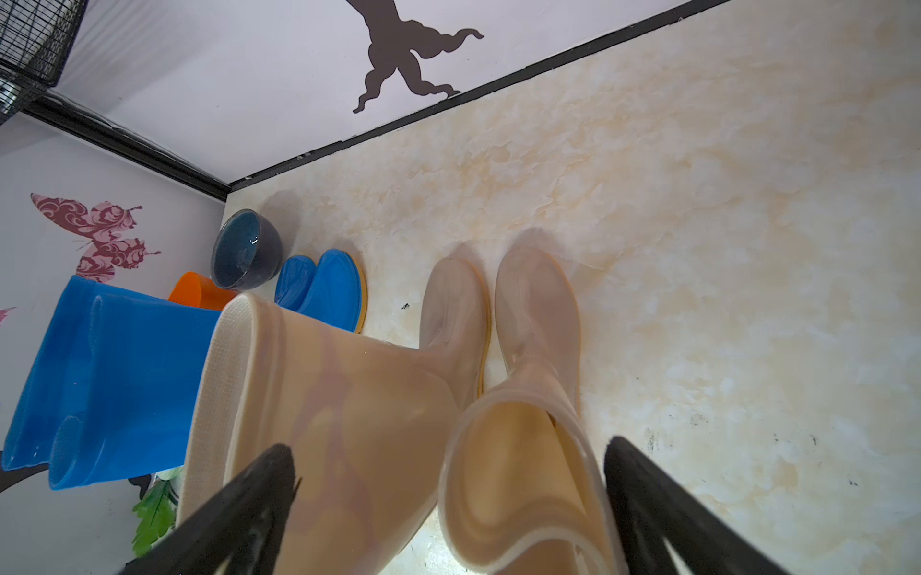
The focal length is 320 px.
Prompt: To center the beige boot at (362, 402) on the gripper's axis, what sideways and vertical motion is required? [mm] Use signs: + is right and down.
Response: [-58, 76]

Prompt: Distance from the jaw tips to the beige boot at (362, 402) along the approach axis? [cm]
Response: 9.3

